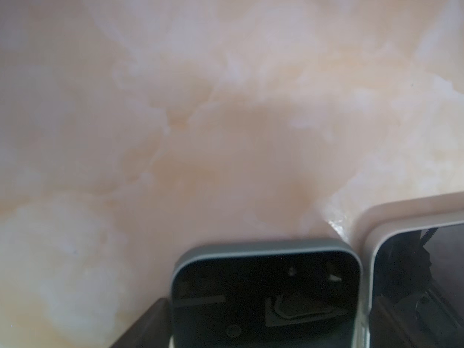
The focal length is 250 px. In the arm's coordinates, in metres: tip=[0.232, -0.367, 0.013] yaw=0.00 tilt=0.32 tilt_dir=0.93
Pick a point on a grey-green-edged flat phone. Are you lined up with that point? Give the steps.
Grey-green-edged flat phone: at (265, 318)
Where the gripper would land: (266, 311)
Gap right in the picture ≈ 0.000 m
Gap up in the picture ≈ -0.003 m
Picture right, in the arm's axes = (cos(yaw), sin(yaw)) = (cos(0.00), sin(0.00)) = (1.000, 0.000)
Picture up, in the arm's axes = (-sin(yaw), cos(yaw)) = (0.000, 1.000)
Move = gap right × picture right + gap up × picture up = 0.000 × (1.000, 0.000) + (-0.003) × (0.000, 1.000) = (0.000, -0.003) m
New position = tip + move = (0.232, -0.367) + (0.000, -0.003) = (0.232, -0.370) m
Distance to move = √(0.000² + (-0.003)²) = 0.003 m
Lined up (within 0.02 m)? 0.003 < 0.02, so yes
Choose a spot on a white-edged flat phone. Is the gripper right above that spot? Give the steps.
White-edged flat phone: at (445, 301)
Where the gripper would land: (266, 311)
Gap right in the picture ≈ 0.080 m
Gap up in the picture ≈ -0.007 m (as if seen from straight overhead; perspective puts the point's pixel above the landing spot)
Picture right, in the arm's axes = (cos(yaw), sin(yaw)) = (cos(0.00), sin(0.00)) = (1.000, 0.000)
Picture up, in the arm's axes = (-sin(yaw), cos(yaw)) = (0.000, 1.000)
Move = gap right × picture right + gap up × picture up = 0.080 × (1.000, 0.000) + (-0.007) × (0.000, 1.000) = (0.080, -0.007) m
New position = tip + move = (0.232, -0.367) + (0.080, -0.007) = (0.312, -0.374) m
Distance to move = √(0.080² + (-0.007)²) = 0.080 m
Lined up (within 0.02 m)? 0.080 ≥ 0.02, so no
